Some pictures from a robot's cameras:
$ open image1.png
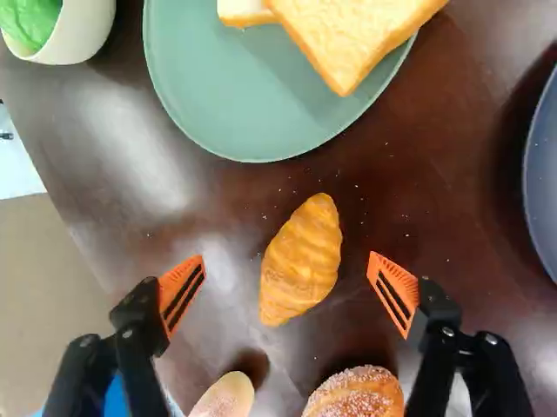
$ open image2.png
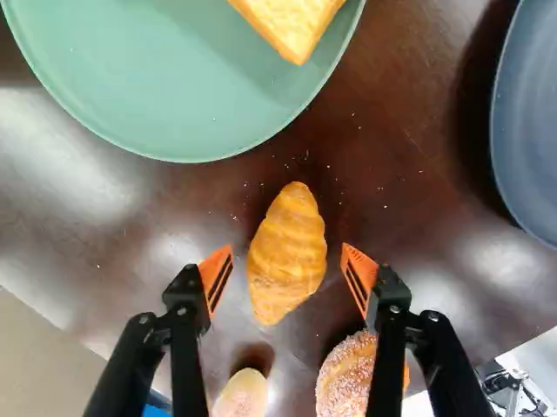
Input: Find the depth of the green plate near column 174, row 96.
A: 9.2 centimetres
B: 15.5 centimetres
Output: B: 15.5 centimetres
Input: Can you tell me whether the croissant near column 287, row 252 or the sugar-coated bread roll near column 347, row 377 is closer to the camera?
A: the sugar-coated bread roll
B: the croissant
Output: B: the croissant
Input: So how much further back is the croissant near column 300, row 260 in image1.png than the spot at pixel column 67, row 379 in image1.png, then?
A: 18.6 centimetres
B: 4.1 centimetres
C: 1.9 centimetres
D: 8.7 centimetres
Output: D: 8.7 centimetres
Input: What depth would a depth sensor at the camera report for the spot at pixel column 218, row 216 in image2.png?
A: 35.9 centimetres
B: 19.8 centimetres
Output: B: 19.8 centimetres
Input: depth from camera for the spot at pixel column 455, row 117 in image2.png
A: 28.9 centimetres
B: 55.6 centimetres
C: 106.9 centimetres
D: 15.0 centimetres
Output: D: 15.0 centimetres
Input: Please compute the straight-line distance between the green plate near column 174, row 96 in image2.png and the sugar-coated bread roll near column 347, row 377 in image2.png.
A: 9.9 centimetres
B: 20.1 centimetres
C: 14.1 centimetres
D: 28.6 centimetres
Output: D: 28.6 centimetres
